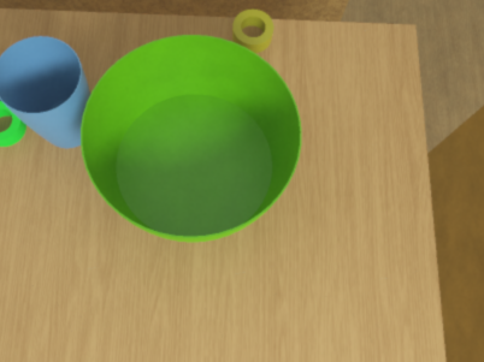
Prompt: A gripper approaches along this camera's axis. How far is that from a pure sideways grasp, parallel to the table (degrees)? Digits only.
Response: 70

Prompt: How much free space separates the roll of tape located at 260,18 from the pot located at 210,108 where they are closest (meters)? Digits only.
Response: 0.071

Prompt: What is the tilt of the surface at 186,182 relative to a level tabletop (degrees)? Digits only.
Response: 0

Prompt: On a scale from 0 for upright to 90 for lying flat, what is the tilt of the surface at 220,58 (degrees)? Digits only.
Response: 8

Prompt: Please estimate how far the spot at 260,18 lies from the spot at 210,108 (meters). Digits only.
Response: 0.139

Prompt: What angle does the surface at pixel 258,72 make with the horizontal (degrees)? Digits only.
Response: 83

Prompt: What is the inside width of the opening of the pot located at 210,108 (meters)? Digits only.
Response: 0.221

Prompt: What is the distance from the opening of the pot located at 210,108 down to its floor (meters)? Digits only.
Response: 0.095

